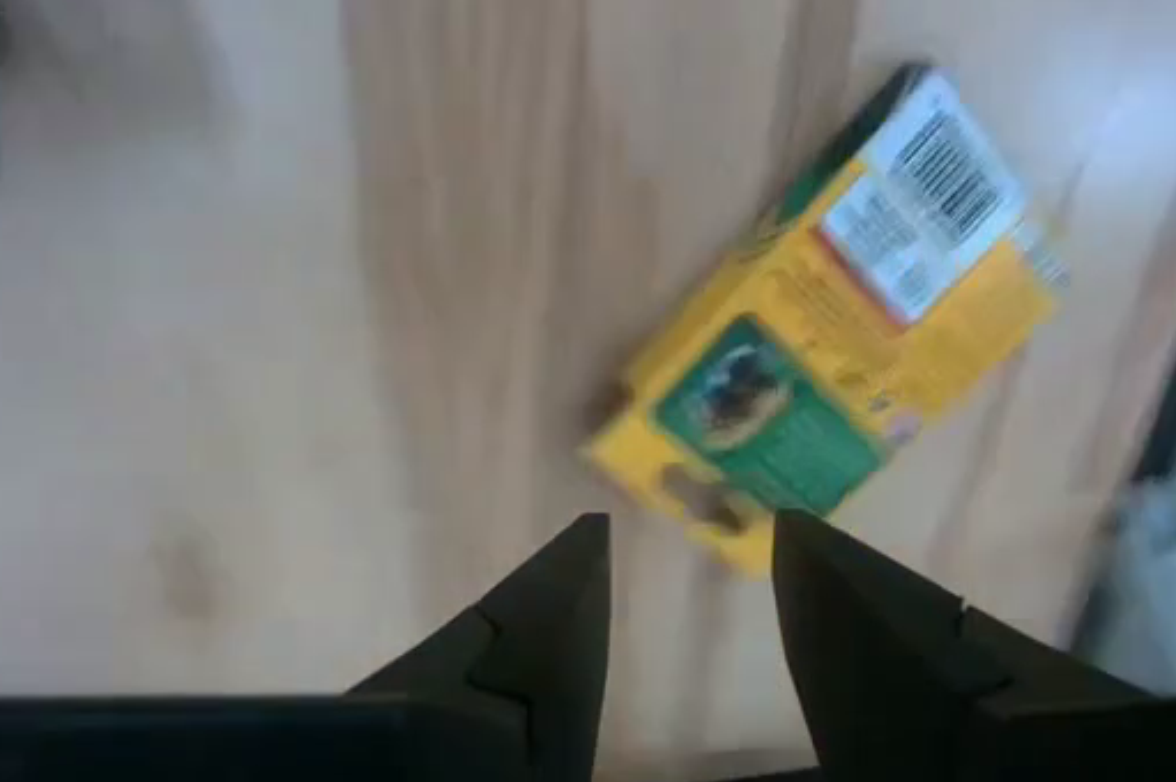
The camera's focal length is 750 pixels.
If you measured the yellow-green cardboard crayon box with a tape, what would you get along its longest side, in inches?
4.6

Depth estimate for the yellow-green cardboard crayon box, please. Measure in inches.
7.0

